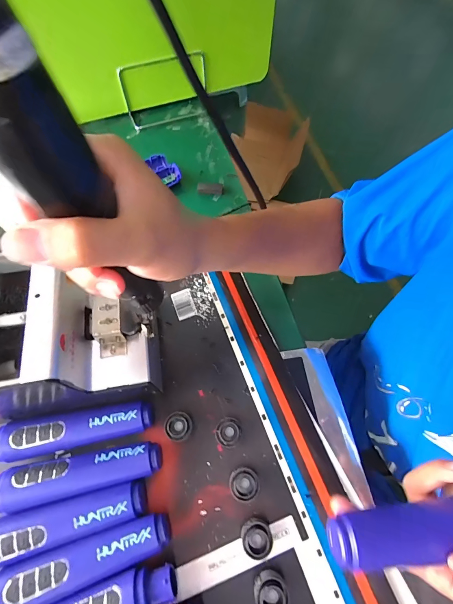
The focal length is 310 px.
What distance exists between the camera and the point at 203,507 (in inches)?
12.23

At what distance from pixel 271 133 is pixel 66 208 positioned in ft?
4.996

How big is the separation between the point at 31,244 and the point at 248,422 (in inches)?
11.31

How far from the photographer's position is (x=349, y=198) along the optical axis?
321 millimetres

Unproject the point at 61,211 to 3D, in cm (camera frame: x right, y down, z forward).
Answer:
(-7.3, -4.0, 13.5)

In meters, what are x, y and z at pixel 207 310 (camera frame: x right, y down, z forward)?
(-0.025, 0.011, 0.399)

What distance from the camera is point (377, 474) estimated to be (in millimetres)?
408

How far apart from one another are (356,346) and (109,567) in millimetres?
452

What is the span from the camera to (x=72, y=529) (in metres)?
0.277

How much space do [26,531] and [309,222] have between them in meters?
0.397

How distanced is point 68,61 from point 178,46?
44.2cm

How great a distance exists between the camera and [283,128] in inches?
56.50

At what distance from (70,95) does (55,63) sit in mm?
46

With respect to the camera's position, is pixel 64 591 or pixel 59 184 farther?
pixel 64 591

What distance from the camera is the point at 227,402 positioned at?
351 millimetres

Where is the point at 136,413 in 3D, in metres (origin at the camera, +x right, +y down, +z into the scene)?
(-0.094, 0.116, 0.319)

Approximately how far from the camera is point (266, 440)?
0.336m

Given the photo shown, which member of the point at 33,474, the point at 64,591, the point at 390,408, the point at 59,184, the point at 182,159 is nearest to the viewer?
the point at 59,184

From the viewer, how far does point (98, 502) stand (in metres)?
0.289

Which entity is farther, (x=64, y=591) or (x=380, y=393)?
(x=380, y=393)

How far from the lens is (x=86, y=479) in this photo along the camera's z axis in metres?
0.296

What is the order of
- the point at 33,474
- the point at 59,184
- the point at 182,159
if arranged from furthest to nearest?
1. the point at 182,159
2. the point at 33,474
3. the point at 59,184

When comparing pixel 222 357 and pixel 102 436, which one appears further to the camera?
pixel 222 357
